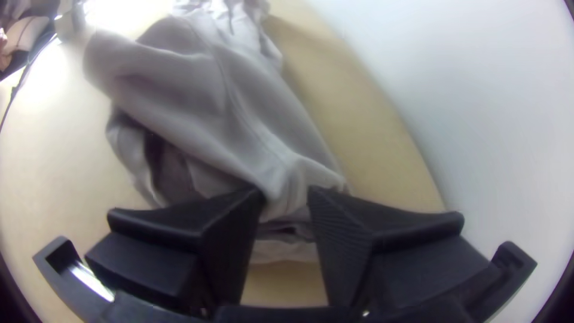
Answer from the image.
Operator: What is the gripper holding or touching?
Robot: It appears to be pinching or touching the edge of a grey cloth between its black fingers.
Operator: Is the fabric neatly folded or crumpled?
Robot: The fabric is crumpled and loosely bunched up.
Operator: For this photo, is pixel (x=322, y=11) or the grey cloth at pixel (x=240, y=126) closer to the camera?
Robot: The grey cloth at pixel (x=240, y=126)
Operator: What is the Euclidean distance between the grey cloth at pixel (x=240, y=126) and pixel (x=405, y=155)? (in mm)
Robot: 276 millimeters
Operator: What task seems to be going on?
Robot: The gripper seems to be handling fabric on a table, perhaps to fold or move it.
